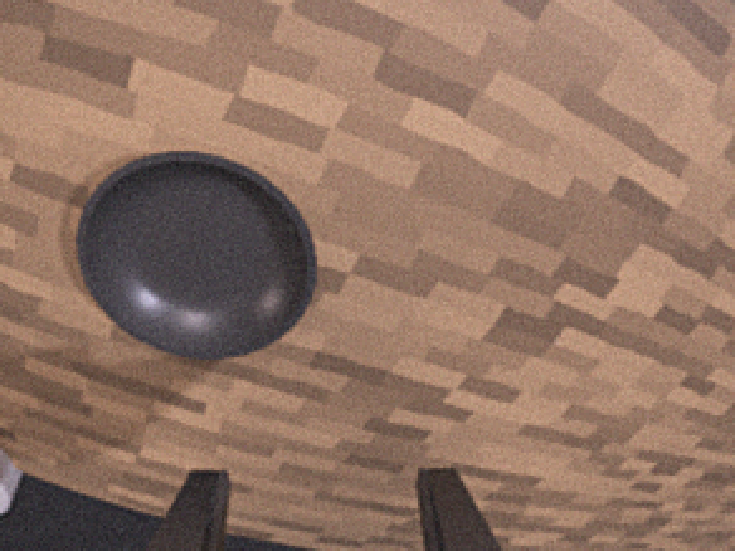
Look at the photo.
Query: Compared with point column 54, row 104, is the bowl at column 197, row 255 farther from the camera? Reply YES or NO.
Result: YES
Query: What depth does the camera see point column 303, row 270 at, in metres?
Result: ~0.171 metres
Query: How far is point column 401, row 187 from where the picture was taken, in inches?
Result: ~6.9 inches
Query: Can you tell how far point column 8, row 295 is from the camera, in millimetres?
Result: ~185 millimetres
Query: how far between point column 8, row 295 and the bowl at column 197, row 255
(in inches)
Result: ~3.6 inches
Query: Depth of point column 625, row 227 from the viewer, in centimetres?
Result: ~19.1 centimetres
